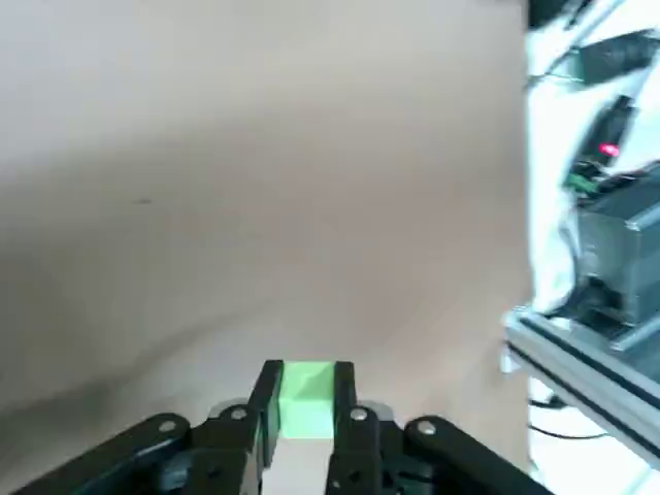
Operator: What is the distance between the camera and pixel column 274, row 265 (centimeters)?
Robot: About 28.8 cm.
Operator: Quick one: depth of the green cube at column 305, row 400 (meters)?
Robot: 0.130 m from the camera.
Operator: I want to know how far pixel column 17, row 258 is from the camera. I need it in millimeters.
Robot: Maybe 228 mm.
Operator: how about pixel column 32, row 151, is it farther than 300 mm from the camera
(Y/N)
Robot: N
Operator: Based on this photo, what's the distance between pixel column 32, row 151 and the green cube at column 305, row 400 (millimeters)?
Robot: roughly 201 mm
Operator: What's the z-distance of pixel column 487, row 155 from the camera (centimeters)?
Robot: About 33.0 cm from the camera.
